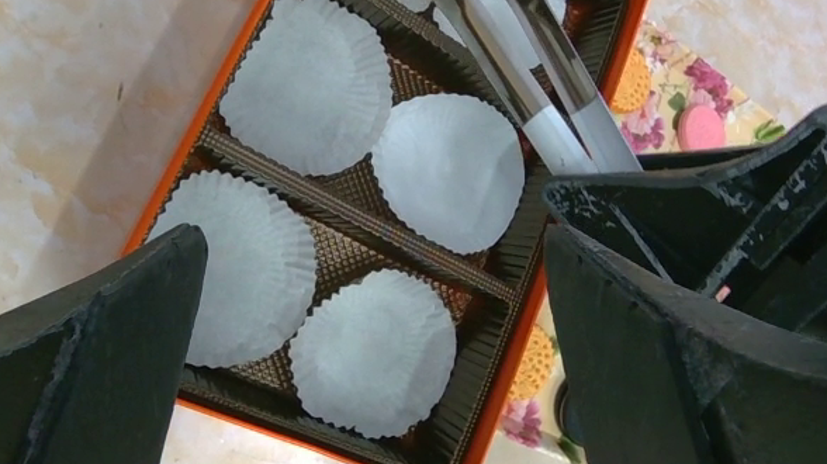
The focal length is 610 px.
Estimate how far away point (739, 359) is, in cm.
7.0
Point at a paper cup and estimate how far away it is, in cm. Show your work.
Position in the image: (259, 274)
Endpoints: (212, 172), (266, 355)
Size in pixels = √((266 - 212)² + (355 - 172)²) = 191 px
Actual size ≈ 9.5 cm
Distance from the camera = focal length · actual size / size in pixels = 610 · 9.5 / 191 = 30.3 cm
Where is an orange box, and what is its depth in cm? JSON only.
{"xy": [487, 284], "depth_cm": 32.8}
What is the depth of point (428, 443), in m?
0.329
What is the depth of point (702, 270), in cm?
20.7
